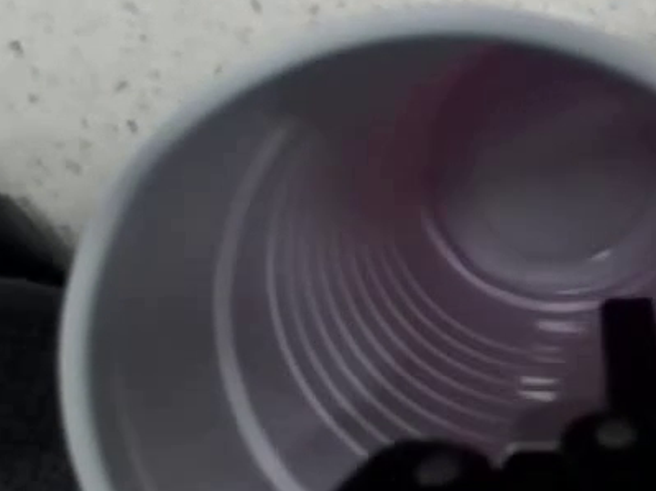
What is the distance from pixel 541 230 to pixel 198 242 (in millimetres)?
86

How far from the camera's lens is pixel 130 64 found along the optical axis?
0.894 feet

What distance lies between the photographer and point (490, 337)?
220mm

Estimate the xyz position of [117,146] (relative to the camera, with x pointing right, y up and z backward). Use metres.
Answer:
(-0.045, 0.022, -0.279)

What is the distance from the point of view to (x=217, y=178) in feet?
0.533

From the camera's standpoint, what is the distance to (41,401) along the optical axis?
10.76 inches

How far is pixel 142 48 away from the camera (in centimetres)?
27.1

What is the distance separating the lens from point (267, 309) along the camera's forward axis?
0.183 meters

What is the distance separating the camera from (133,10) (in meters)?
0.269

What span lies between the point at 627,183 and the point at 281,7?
8.5cm

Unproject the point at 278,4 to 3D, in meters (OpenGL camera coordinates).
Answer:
(-0.009, 0.051, -0.261)

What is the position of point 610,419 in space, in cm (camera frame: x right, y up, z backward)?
(3.0, -1.9, -12.6)

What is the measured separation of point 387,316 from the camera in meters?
0.206

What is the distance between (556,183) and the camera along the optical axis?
226mm
